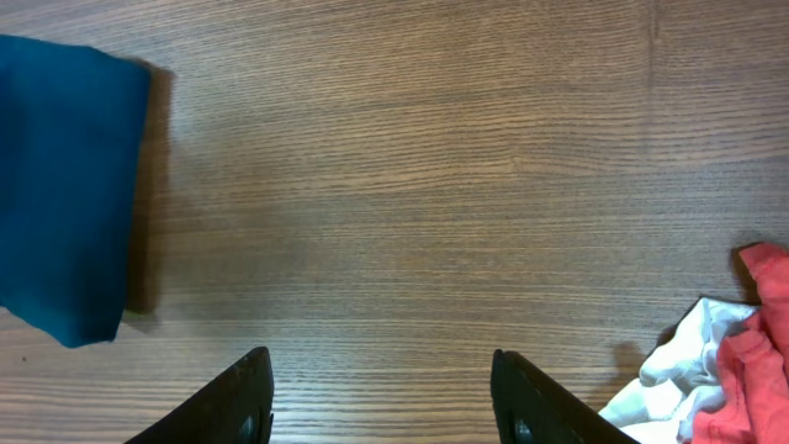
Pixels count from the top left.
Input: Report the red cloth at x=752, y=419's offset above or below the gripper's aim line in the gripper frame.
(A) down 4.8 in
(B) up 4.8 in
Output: A
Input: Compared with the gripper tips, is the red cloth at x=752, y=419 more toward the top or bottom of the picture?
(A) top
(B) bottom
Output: B
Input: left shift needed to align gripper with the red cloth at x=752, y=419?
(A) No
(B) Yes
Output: A
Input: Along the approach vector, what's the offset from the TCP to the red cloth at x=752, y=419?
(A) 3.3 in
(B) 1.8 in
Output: A
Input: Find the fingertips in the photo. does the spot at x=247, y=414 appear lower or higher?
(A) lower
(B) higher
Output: A
